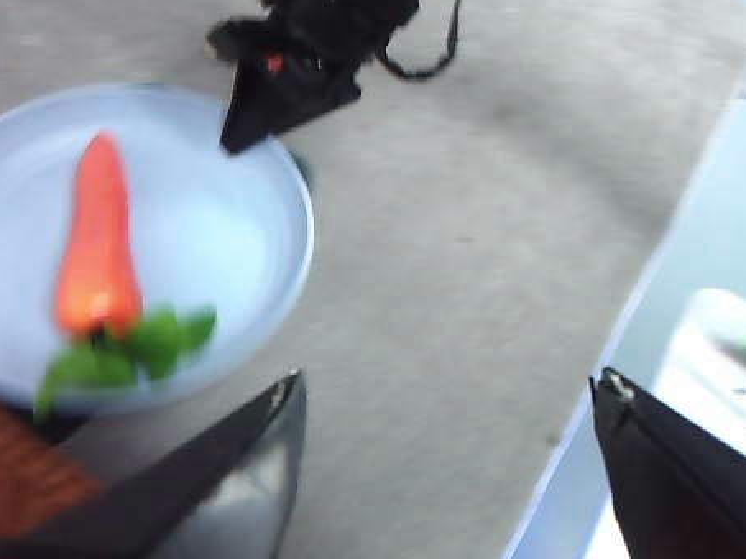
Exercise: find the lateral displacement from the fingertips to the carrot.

19.0 centimeters left, approximately.

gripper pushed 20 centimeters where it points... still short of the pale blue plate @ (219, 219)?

yes

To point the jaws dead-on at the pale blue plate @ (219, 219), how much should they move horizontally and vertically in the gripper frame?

Move 15.6 centimeters left and 8.8 centimeters down.

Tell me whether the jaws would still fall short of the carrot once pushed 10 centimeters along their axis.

yes

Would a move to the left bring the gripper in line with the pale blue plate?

yes

